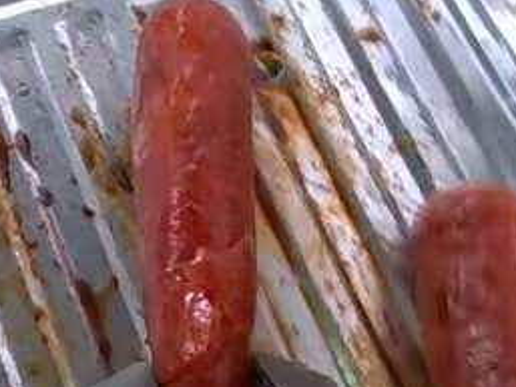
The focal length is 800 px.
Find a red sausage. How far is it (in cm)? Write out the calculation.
Location: (197, 199)
Edges: (151, 358), (250, 355)
Span in the image = √((250 - 151)² + (358 - 355)²) = 99 px
Physical span ≈ 1.2 cm
Distance from the camera = focal length · physical span / span in the image = 800 · 1.2 / 99 = 9.7 cm
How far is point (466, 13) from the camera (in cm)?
14.2
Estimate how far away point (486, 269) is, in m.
0.11
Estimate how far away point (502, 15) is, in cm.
14.0
